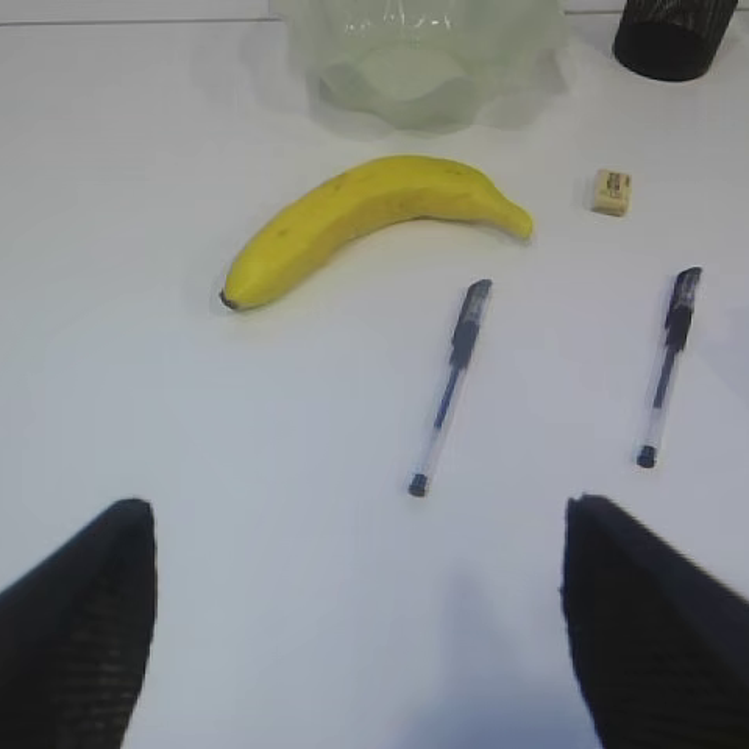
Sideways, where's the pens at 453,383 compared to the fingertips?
5.5 centimetres to the right
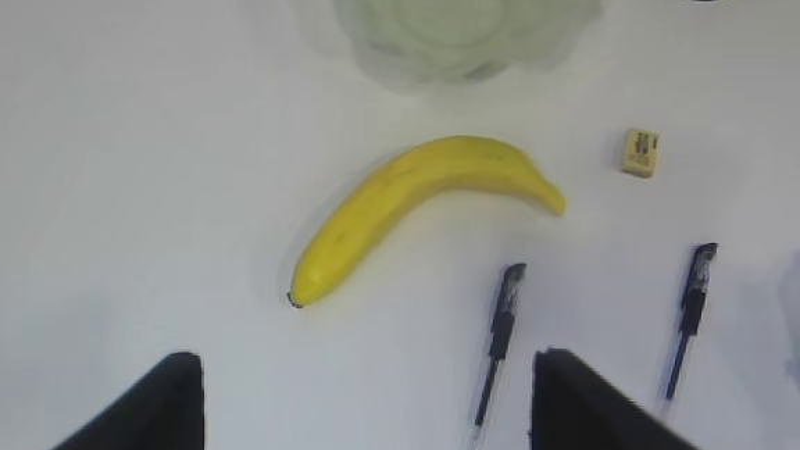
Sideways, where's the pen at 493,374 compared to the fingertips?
8.3 centimetres to the right
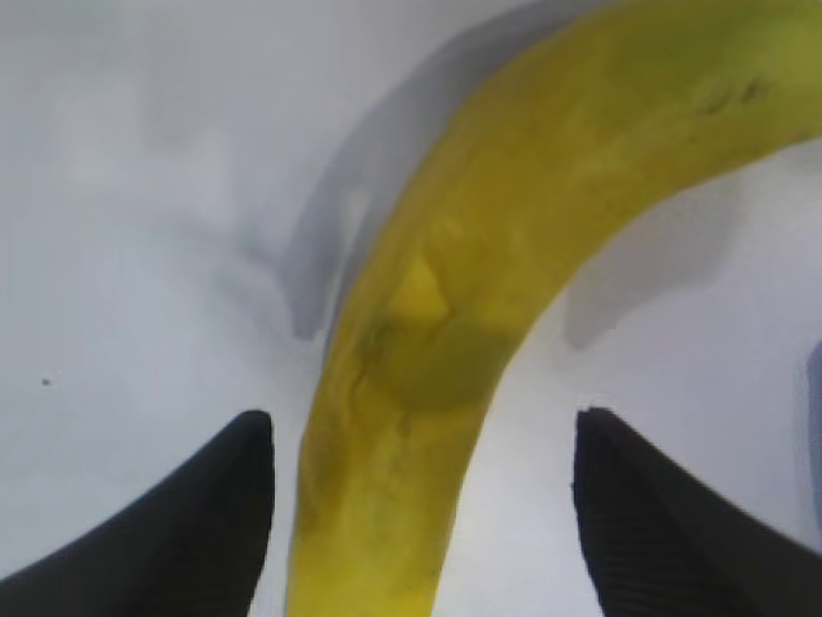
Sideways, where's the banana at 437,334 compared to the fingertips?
0.2 centimetres to the right
